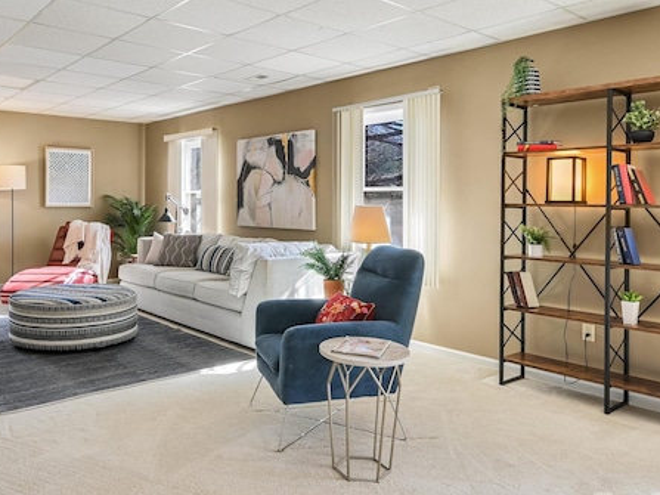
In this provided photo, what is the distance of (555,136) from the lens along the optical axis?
13.8 feet

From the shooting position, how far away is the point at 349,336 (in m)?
2.97

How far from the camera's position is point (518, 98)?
3.95 meters

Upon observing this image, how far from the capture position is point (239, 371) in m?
4.19

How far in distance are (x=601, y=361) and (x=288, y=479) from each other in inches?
97.9

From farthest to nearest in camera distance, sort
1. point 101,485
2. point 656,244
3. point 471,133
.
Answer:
point 471,133 > point 656,244 > point 101,485

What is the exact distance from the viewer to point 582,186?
3.93 metres

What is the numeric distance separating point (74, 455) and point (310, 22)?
3.01 m

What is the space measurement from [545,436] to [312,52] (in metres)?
3.21

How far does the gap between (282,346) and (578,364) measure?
7.62 feet

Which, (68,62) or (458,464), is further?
(68,62)

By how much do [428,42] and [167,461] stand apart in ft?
11.2

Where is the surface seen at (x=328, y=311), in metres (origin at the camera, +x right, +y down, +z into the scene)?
(-0.02, 0.37, 3.37)

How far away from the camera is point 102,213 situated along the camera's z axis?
27.0ft

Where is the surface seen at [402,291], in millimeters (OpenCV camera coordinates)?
(394, 244, 3245)

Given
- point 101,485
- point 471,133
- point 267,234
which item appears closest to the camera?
point 101,485

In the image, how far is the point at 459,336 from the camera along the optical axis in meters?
4.78

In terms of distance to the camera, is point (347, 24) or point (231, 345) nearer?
point (347, 24)

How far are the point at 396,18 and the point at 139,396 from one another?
299cm

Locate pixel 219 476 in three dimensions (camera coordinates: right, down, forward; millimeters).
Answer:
(-504, 1031, 2578)

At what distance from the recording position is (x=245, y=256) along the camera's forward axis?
4.82 metres

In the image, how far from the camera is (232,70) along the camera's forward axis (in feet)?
17.0

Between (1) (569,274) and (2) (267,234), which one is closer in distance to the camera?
(1) (569,274)
